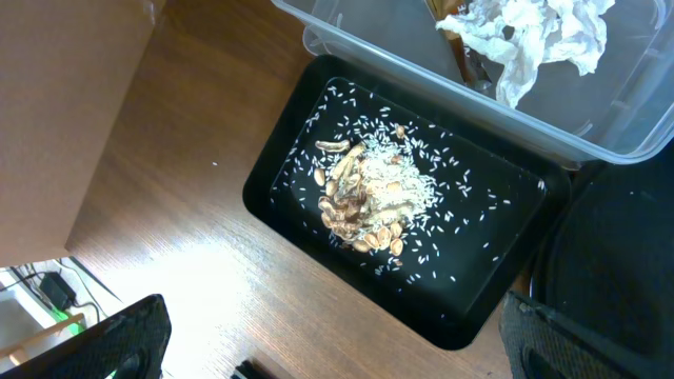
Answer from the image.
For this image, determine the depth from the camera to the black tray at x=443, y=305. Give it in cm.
34.0 centimeters.
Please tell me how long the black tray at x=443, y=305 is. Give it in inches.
11.0 inches.
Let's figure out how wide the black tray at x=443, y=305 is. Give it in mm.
200 millimeters.
